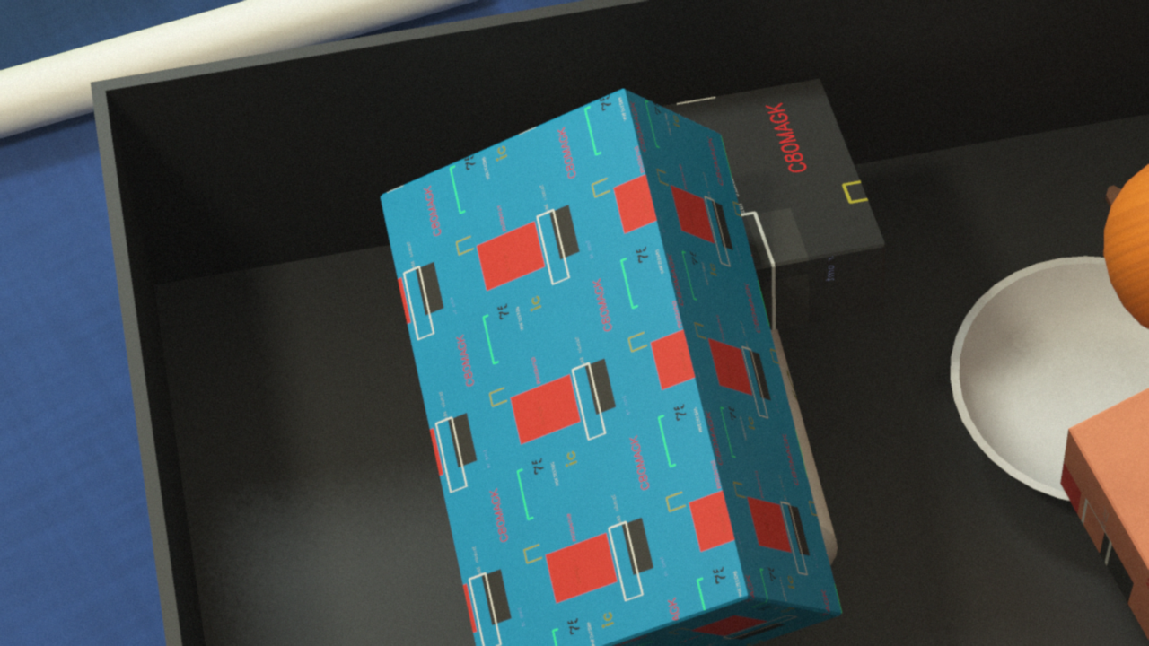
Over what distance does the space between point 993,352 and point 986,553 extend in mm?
77

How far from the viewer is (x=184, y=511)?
1.027 metres

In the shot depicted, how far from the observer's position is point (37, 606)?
1024mm

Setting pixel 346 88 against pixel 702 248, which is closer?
pixel 702 248

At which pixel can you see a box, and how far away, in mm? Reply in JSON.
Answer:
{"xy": [607, 389], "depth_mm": 899}

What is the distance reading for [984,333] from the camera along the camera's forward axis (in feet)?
3.466

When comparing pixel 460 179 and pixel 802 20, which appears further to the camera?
pixel 802 20

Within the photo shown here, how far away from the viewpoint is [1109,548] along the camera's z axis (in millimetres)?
981

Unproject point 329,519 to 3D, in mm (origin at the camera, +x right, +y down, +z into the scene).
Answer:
(-85, 68, 1037)

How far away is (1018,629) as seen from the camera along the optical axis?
3.310ft

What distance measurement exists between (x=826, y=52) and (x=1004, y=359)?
12.6cm

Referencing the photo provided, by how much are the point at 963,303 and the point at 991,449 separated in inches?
3.03

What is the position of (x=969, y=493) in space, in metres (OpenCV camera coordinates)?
(0.137, 0.059, 1.038)

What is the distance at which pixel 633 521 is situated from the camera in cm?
88.7

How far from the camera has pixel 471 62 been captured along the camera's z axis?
40.15 inches

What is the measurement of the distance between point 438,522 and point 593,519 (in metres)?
0.152

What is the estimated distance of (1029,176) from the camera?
1.111 m

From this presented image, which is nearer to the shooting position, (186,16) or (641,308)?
(641,308)
